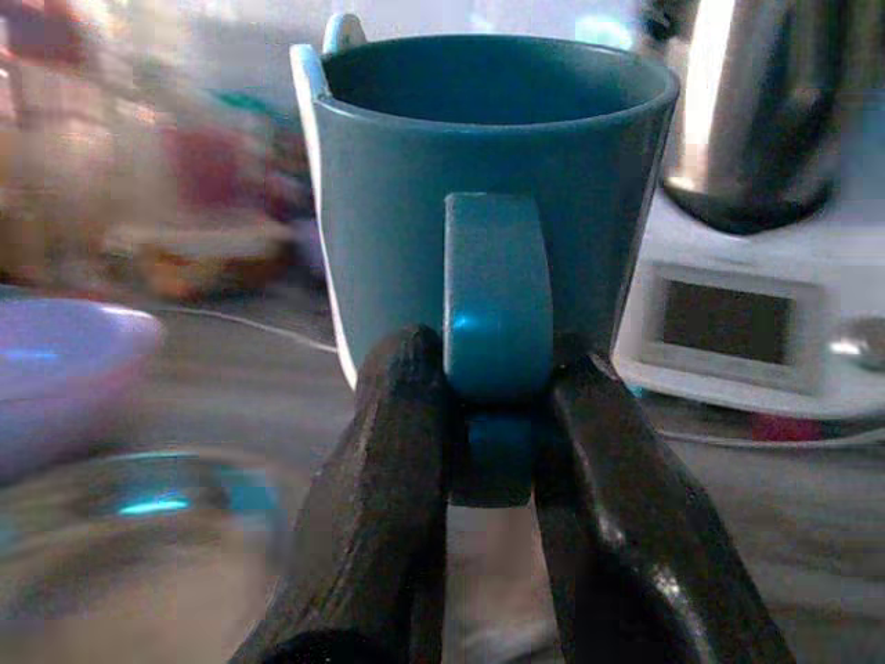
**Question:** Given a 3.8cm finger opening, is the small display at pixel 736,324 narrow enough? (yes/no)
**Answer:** no

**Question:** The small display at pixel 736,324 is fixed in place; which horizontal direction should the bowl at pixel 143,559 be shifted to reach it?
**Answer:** right

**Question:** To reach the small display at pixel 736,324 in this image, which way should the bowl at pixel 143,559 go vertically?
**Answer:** up

